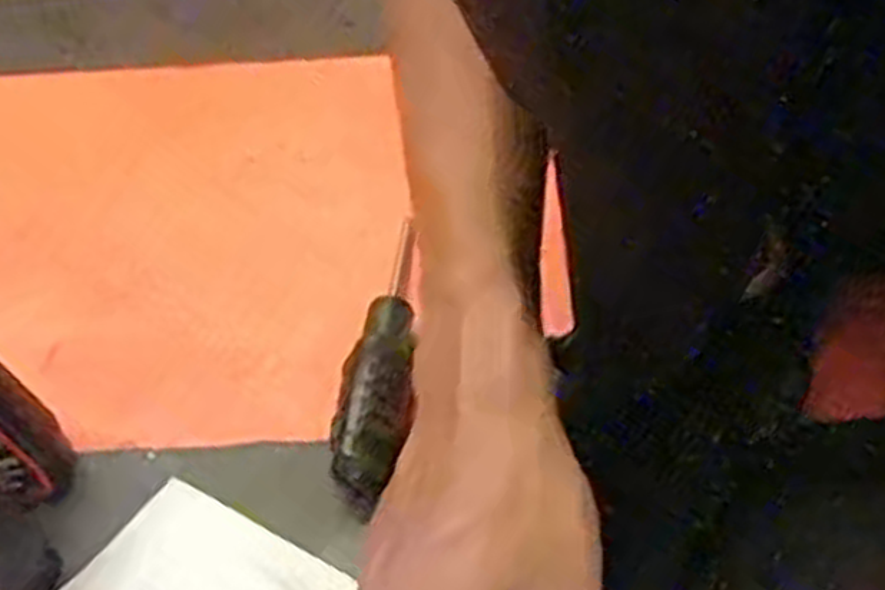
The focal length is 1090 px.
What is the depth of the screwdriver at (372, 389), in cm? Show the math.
Edge pixels: (412, 227), (352, 509)
Physical size across the line of sight: about 14.0 cm
Apparent size = sqrt((412 - 352)^2 + (509 - 227)^2) = 288 px
Distance from the camera = focal length * physical size / apparent size = 1090 * 14.0 / 288 = 53.0 cm
